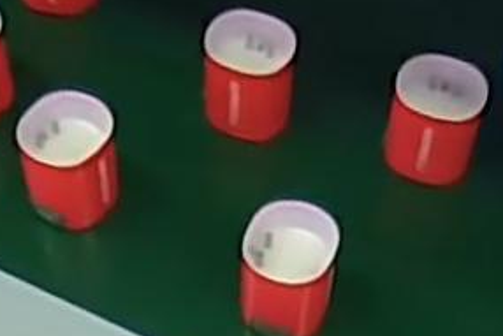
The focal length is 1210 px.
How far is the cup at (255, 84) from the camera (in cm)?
42.3
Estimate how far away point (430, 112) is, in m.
0.404
